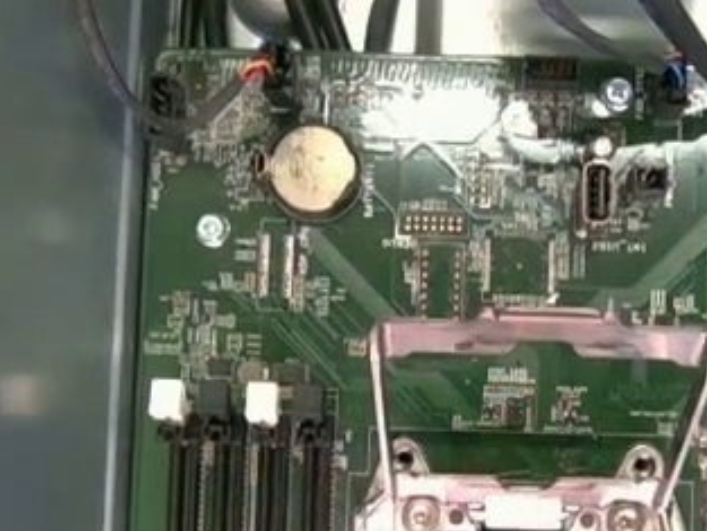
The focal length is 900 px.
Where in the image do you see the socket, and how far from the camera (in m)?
(538, 516), 0.195 m

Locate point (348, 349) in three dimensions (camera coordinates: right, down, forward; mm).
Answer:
(-1, 20, 212)

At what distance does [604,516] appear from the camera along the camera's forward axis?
0.194 meters

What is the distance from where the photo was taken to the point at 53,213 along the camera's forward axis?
184 millimetres

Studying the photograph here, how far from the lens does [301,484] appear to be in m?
0.206

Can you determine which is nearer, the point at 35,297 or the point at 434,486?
the point at 35,297

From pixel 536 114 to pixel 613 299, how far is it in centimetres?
4.8

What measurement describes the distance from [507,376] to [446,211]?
1.64 inches

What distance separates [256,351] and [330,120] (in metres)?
0.058

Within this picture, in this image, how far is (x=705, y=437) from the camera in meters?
0.198

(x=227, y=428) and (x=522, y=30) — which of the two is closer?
(x=227, y=428)

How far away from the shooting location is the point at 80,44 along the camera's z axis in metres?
0.198

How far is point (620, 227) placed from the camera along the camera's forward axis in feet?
0.685

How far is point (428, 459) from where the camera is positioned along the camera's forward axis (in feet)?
0.675

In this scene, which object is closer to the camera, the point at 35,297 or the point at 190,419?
the point at 35,297

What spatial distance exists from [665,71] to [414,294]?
0.249ft

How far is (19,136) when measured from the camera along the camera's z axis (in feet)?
0.564

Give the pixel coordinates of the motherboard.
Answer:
[441,240]

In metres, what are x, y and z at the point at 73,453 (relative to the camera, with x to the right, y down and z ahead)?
(-0.057, 0.039, 0.191)
